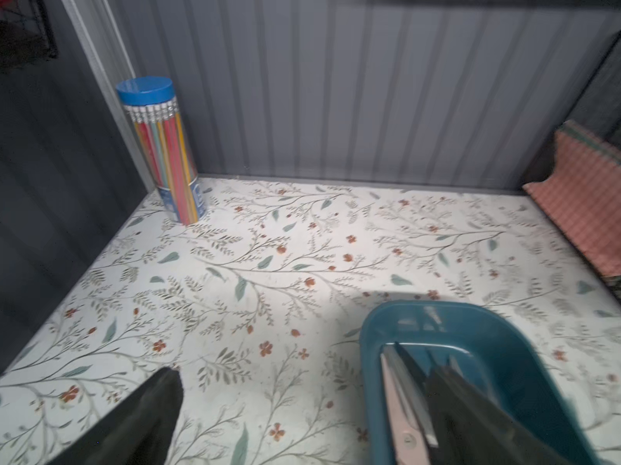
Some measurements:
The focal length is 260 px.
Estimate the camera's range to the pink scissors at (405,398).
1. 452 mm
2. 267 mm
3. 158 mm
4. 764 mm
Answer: 2. 267 mm
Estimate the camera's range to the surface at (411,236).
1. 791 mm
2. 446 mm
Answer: 2. 446 mm
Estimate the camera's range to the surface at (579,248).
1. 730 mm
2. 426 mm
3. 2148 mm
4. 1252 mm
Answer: 2. 426 mm
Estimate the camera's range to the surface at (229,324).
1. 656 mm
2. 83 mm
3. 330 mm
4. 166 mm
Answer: 3. 330 mm
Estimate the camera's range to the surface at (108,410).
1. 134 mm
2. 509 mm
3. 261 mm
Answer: 3. 261 mm
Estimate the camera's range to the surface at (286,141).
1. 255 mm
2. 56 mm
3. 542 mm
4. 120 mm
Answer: 3. 542 mm
